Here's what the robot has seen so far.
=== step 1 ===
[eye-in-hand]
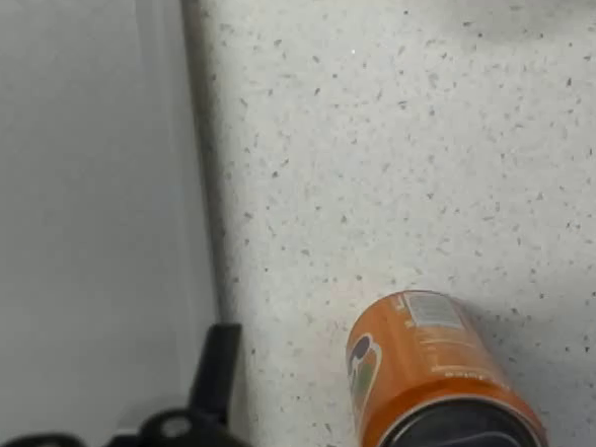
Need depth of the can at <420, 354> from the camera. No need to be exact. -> The depth is 24 cm.
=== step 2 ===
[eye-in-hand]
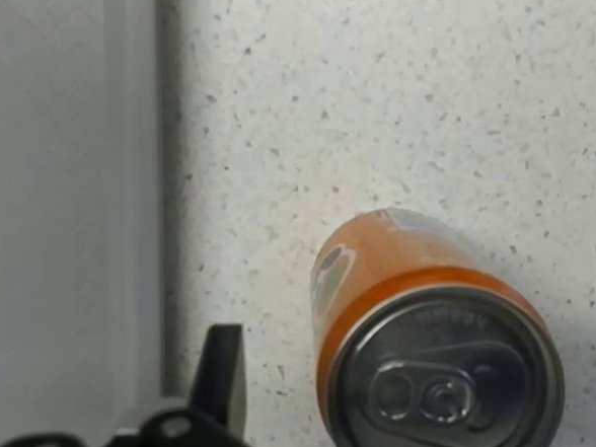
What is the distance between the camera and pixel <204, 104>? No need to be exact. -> 26 cm, roughly.
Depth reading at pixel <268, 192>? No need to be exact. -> Around 26 cm.
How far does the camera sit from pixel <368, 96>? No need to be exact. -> I'd estimate 26 cm.
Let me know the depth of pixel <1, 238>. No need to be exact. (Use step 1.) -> It's roughly 30 cm from the lens.
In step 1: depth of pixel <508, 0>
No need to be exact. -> Roughly 29 cm.
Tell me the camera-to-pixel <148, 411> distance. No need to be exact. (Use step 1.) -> About 32 cm.
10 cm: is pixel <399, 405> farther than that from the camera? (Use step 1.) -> yes
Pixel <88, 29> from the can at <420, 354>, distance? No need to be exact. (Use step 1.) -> 17 cm
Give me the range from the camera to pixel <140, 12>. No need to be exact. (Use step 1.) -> Close to 28 cm.
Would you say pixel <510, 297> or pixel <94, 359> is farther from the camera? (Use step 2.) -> Pixel <94, 359>.
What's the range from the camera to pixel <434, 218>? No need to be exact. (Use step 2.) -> Pixel <434, 218> sits about 27 cm away.
